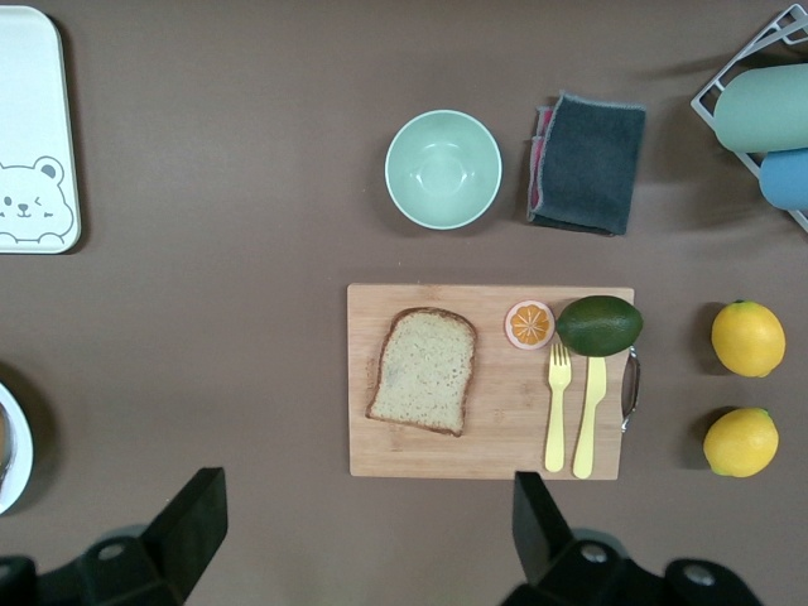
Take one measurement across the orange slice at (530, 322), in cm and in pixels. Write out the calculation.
Real size ≈ 5.6 cm
Edge pixels: (530, 301), (530, 349)
Size in pixels = 349 - 301 = 48 px
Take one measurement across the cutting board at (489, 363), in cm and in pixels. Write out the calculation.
Real size ≈ 24.1 cm
Edge pixels: (488, 477), (490, 285)
Size in pixels = √((490 - 488)² + (477 - 285)²) = 192 px
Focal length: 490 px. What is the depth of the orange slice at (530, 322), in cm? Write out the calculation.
Depth = focal length · real size / size in pixels = 490 · 5.6 / 48 = 57.2 cm
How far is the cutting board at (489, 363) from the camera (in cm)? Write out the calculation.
Depth = focal length · real size / size in pixels = 490 · 24.1 / 192 = 61.5 cm
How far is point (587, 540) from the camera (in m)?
0.110
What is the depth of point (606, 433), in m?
0.592
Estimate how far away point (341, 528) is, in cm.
63.1
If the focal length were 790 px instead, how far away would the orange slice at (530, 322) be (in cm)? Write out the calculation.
Depth = focal length · real size / size in pixels = 790 · 5.6 / 48 = 92.2 cm
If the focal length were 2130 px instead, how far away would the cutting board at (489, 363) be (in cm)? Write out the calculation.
Depth = focal length · real size / size in pixels = 2130 · 24.1 / 192 = 267.4 cm
